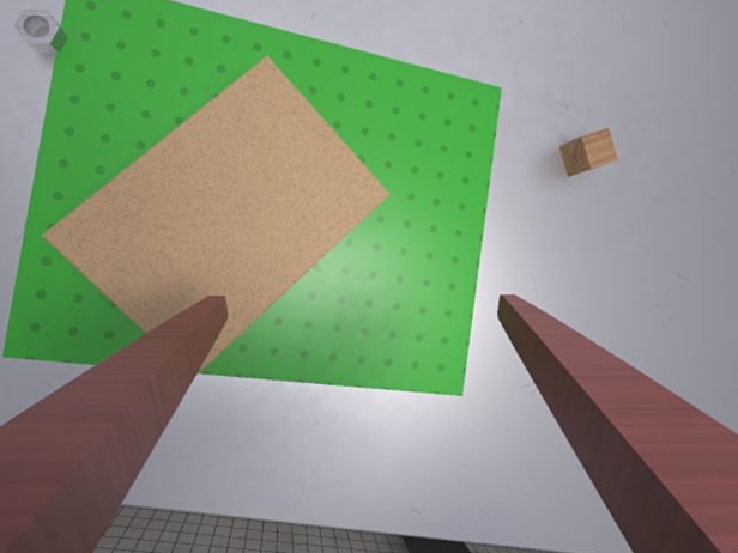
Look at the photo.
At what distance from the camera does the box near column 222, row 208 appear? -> 21.3 cm
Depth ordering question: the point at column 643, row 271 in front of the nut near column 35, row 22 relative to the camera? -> no
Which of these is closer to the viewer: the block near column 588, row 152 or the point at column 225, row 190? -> the point at column 225, row 190
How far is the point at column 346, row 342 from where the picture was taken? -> 27.0 cm
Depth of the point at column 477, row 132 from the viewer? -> 29.0 cm
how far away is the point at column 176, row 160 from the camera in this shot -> 20.9 cm
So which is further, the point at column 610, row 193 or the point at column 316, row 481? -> the point at column 610, row 193
